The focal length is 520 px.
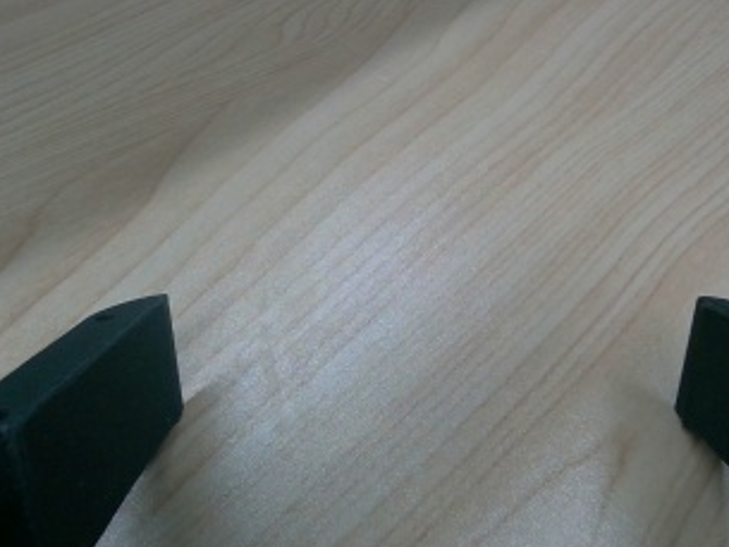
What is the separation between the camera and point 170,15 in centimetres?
21.1

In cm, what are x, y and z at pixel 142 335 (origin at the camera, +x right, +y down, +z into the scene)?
(-3.3, 0.9, 7.9)

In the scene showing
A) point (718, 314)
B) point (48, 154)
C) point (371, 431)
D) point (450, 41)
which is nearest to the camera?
point (718, 314)

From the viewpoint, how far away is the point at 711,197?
13.9 cm

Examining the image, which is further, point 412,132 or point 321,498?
point 412,132

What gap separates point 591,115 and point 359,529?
140 mm

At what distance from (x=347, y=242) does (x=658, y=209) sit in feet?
0.28

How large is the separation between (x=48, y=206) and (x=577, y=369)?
0.14 m

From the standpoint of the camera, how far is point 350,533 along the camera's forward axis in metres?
0.09

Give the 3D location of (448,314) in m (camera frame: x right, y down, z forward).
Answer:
(0.019, 0.009, 0.119)

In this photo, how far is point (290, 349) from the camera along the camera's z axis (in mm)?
115

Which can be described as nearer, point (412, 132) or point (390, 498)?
point (390, 498)

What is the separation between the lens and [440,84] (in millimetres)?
175

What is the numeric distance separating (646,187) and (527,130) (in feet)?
0.13

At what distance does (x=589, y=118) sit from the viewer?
0.533 feet

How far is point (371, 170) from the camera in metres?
0.15

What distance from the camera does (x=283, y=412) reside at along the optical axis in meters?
0.11

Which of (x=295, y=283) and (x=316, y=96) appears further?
(x=316, y=96)

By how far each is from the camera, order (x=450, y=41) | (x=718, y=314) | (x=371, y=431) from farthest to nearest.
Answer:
1. (x=450, y=41)
2. (x=371, y=431)
3. (x=718, y=314)

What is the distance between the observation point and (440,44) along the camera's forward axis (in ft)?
0.62

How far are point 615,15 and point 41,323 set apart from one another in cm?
22.4

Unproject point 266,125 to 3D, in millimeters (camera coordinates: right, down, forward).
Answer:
(-30, -46, 164)

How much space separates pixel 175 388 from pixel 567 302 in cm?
8.7
